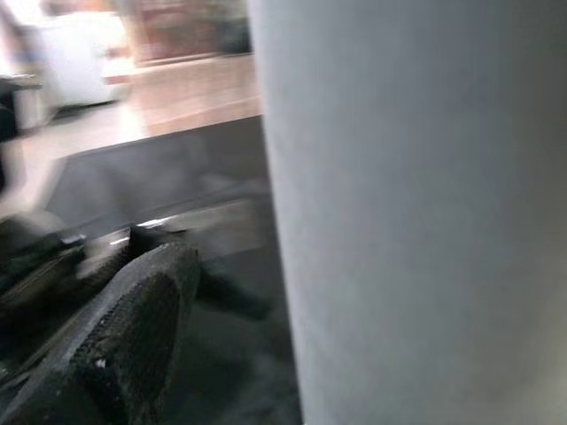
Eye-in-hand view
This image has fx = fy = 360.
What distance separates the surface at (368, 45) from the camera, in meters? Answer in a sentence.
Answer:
The surface at (368, 45) appears at a camera distance of 0.060 m.
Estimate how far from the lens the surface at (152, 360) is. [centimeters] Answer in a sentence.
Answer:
The range from the camera to the surface at (152, 360) is 6.8 cm.
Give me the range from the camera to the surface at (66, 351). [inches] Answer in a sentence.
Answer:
In this image, the depth of the surface at (66, 351) is roughly 2.5 in.
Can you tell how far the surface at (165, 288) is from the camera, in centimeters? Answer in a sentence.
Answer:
Measured from the camera, the surface at (165, 288) is 7.8 cm away.
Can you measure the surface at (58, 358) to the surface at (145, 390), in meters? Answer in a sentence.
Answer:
A straight line from the surface at (58, 358) to the surface at (145, 390) would be 0.016 m long.
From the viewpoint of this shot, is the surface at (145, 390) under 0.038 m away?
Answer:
no
